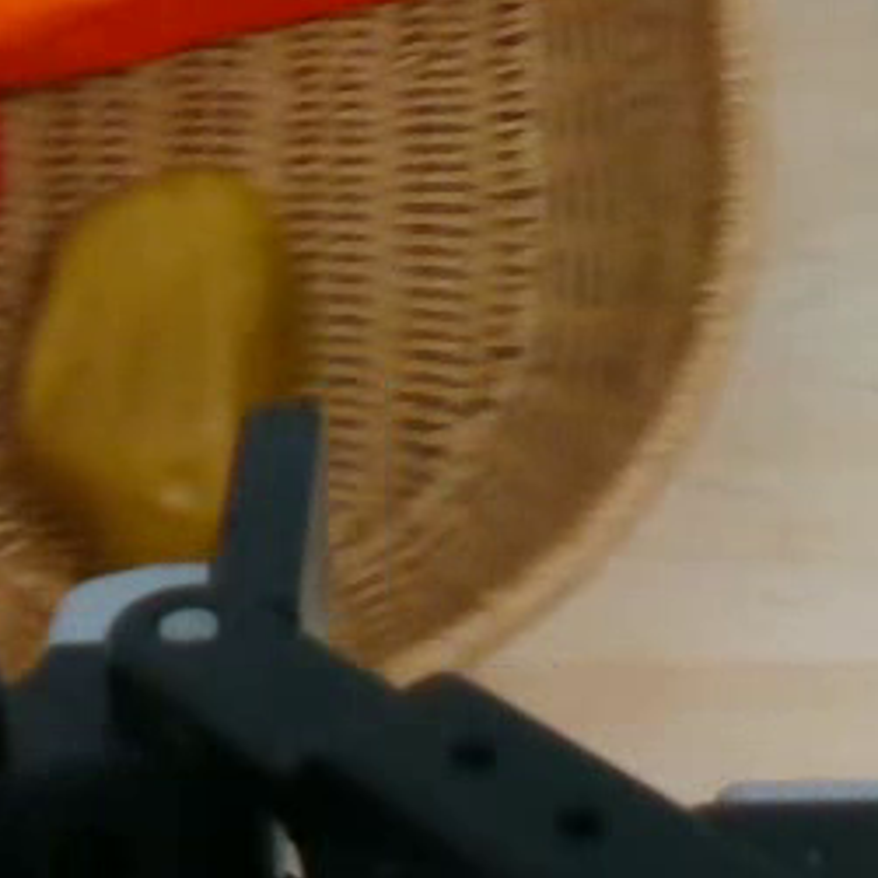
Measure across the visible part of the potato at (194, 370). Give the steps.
Actual span ≈ 6.4 cm
Endpoints: (22, 370), (309, 370)
Span in pixels = 309 - 22 = 287 px
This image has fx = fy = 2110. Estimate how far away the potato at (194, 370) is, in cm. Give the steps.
Depth = focal length · actual span / span in pixels = 2110 · 6.4 / 287 = 47.1 cm
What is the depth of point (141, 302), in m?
0.450
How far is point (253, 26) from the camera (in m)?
0.526
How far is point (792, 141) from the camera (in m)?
0.523
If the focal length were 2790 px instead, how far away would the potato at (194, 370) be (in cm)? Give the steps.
Depth = focal length · actual span / span in pixels = 2790 · 6.4 / 287 = 62.2 cm
